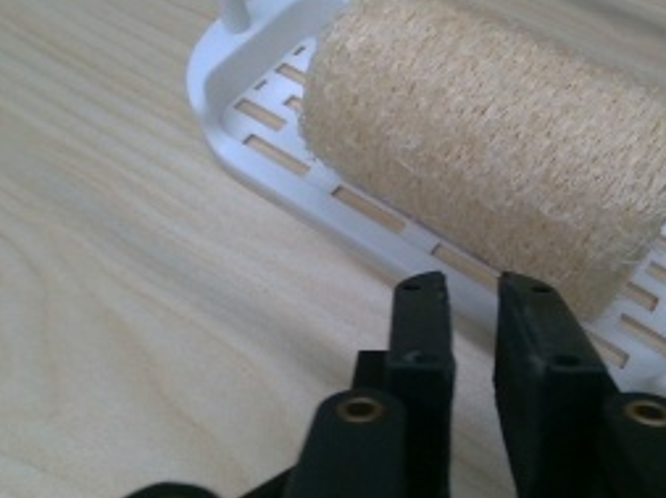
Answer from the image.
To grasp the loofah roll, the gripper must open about 43 mm.
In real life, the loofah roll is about 76 mm long.
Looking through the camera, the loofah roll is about 104 mm away.
